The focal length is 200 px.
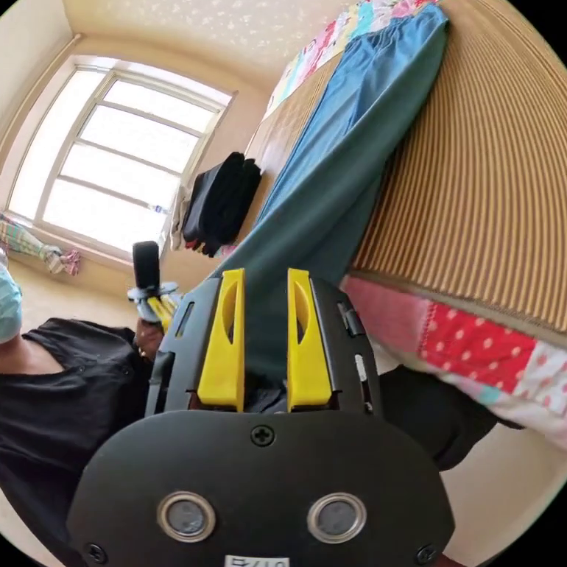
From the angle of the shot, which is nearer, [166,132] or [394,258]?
[394,258]

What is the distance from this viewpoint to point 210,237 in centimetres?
74.1

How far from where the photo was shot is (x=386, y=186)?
26.0cm

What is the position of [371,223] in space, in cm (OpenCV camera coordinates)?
(12.6, -8.3, 27.2)

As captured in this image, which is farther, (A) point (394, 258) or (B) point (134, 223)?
(B) point (134, 223)

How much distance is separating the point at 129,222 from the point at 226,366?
85.18 inches

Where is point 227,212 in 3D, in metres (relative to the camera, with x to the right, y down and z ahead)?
(-0.212, -0.273, 0.739)

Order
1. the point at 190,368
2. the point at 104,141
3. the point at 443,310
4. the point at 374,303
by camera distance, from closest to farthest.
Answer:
the point at 190,368
the point at 443,310
the point at 374,303
the point at 104,141

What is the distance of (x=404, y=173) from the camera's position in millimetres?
237

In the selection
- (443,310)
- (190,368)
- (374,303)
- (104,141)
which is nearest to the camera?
(190,368)

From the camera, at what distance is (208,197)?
0.692m

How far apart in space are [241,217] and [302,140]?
0.376 meters

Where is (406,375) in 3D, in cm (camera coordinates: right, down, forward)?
(15.6, 11.4, 22.0)

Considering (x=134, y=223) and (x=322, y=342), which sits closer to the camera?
(x=322, y=342)

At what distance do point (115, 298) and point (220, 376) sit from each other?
2.099 metres

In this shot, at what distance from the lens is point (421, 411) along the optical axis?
17.2cm

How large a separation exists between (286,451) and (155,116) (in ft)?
8.399

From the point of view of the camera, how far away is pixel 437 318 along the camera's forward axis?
6.89 inches

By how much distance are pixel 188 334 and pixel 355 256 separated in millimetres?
256

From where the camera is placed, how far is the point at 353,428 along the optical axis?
48 mm

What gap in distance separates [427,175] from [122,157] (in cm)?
236.8

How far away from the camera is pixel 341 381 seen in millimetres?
65

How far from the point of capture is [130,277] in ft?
5.134
